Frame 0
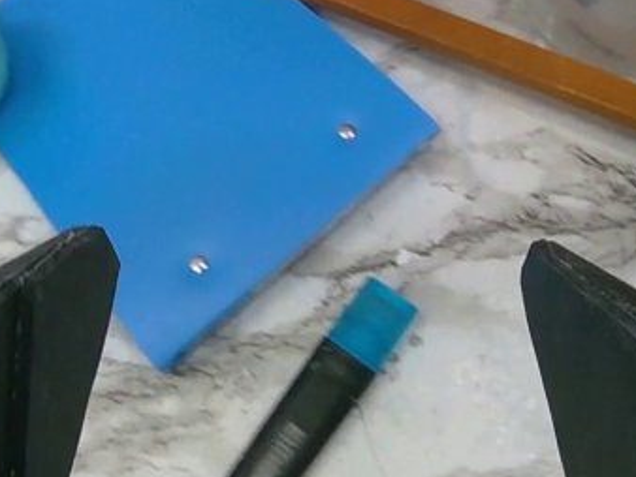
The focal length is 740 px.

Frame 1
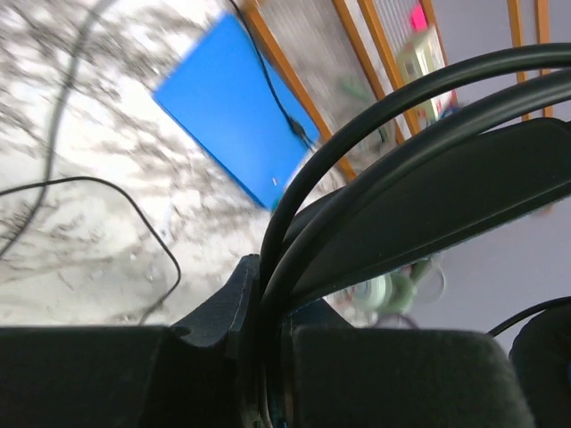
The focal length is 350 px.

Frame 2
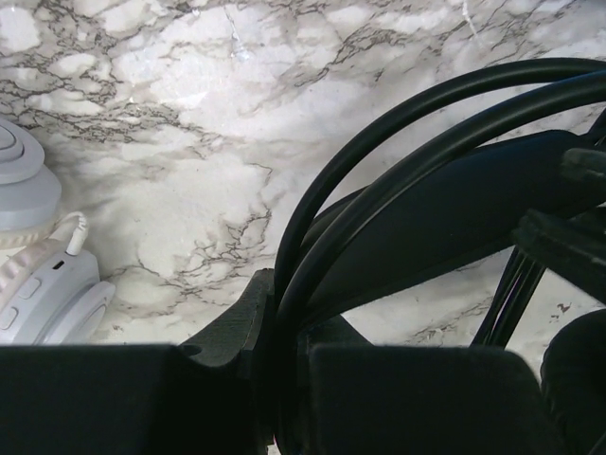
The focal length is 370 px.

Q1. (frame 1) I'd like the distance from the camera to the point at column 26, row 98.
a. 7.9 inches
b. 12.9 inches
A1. b

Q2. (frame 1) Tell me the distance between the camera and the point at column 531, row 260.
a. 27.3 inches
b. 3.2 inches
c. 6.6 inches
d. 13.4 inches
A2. a

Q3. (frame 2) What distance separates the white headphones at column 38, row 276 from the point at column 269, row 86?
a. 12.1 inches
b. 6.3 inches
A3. b

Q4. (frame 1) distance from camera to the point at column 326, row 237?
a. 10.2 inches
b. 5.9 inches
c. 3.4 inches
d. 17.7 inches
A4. c

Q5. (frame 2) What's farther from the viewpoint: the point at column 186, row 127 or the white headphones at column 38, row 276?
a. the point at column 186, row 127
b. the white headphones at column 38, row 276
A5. a

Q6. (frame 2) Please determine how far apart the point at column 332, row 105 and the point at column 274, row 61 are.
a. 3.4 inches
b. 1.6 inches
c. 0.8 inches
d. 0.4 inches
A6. b

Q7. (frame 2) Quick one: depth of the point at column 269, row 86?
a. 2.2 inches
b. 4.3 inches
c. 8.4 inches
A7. c

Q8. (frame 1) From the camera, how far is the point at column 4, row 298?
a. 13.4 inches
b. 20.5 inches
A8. a

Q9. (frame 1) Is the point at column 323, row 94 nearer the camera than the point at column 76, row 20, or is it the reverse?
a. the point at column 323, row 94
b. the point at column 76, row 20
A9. b

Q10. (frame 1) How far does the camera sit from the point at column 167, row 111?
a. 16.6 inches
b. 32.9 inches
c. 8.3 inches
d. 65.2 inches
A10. a

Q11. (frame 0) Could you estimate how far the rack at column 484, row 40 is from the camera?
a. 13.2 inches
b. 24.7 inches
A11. a

